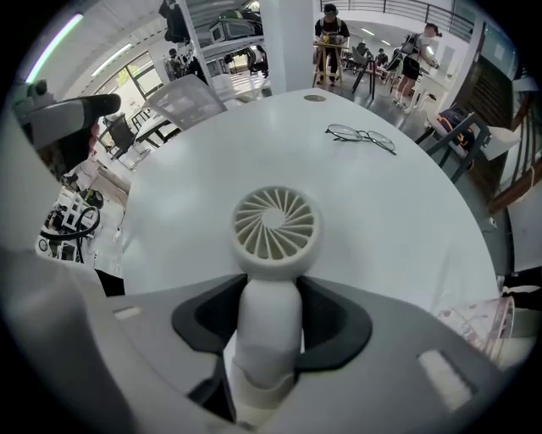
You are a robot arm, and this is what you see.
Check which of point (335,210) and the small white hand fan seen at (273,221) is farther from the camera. Point (335,210).
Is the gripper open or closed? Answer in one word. Closed
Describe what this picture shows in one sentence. A fisheye view from a gripper shows it holding a small white handheld fan over a white table with a pair of glasses on it, with people standing in the background of a bright workspace.
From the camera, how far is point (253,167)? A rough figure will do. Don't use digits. Seventeen centimetres.
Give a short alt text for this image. Gripper holding a white handheld fan
